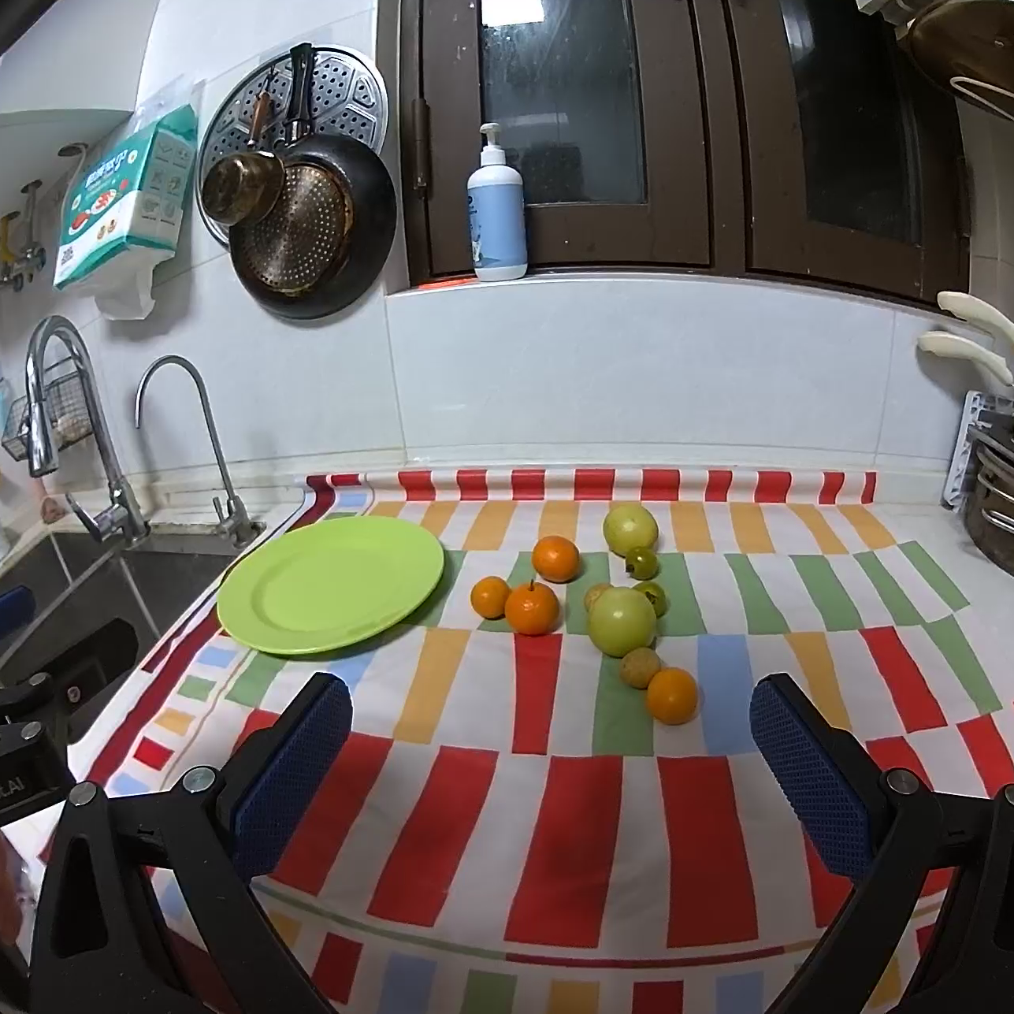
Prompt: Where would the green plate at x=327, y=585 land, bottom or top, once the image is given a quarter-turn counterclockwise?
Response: bottom

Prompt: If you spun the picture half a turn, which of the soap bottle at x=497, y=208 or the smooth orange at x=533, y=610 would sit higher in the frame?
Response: the smooth orange

